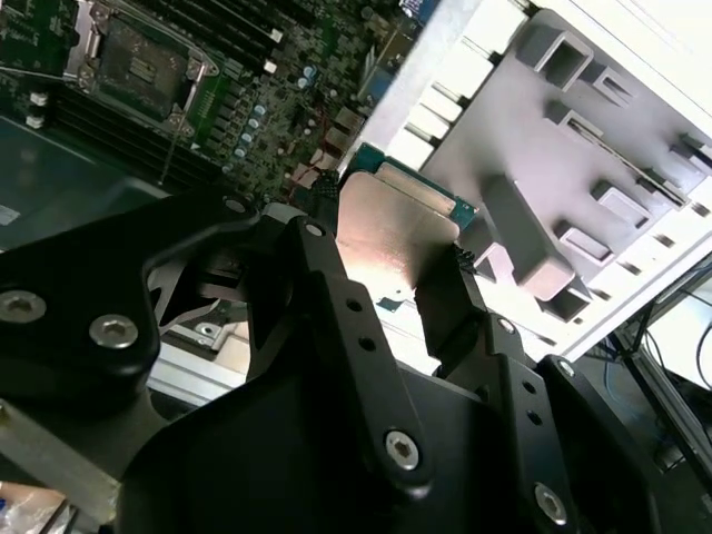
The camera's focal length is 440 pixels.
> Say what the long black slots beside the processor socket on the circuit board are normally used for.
Holding memory modules
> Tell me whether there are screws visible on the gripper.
Yes, several silver screws are visible on the black gripper.
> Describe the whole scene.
A black robotic gripper holds a flat, metallic piece with a green edge between its fingers. At the upper left is a green circuit board with a processor socket and long dark slots, and at the upper right is a grey tray with raised holders on a bright white surface. Some dark cables and a metal frame show at the right edge.
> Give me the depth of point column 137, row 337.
The camera is 2.5 inches from point column 137, row 337.
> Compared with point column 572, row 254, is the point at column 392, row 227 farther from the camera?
no
